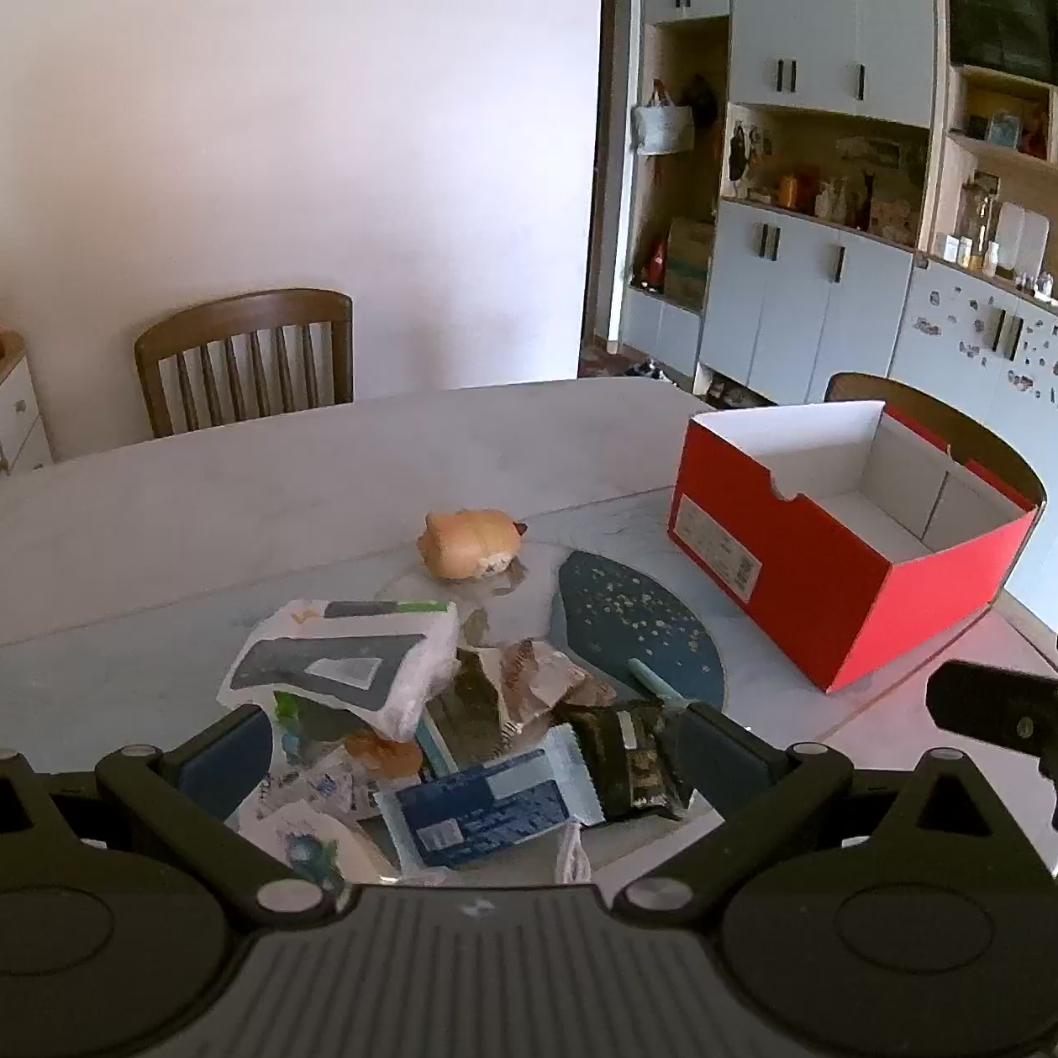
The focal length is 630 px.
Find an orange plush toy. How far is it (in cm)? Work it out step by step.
Pixel: (470, 545)
Opposite edges: (416, 546), (521, 546)
Span in pixels = 521 - 416 = 105 px
Real span ≈ 7.6 cm
Depth = focal length × real span / span in pixels = 630 × 7.6 / 105 = 45.6 cm
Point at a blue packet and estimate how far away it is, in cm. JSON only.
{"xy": [482, 812], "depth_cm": 27.9}
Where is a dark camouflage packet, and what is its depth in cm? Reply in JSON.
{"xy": [629, 757], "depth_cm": 29.8}
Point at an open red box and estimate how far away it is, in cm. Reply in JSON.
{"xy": [852, 545], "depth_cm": 33.0}
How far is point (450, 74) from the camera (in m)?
1.019
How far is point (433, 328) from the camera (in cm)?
136.3
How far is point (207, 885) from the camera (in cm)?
6.1
